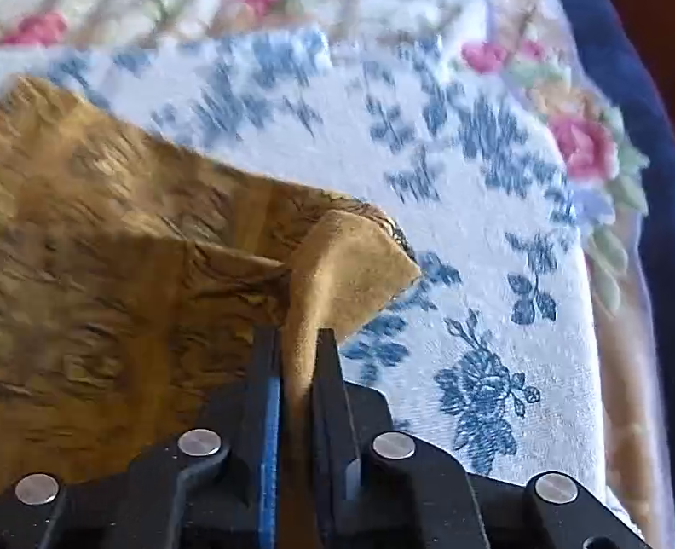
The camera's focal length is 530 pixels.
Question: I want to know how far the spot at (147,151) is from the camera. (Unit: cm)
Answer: about 17.3 cm

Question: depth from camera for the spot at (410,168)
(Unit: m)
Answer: about 0.188 m

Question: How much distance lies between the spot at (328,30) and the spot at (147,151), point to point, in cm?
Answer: about 59.5 cm

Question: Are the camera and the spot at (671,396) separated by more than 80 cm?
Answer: nope

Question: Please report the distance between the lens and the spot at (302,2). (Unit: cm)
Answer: about 72.0 cm

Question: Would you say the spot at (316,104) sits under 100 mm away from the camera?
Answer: nope

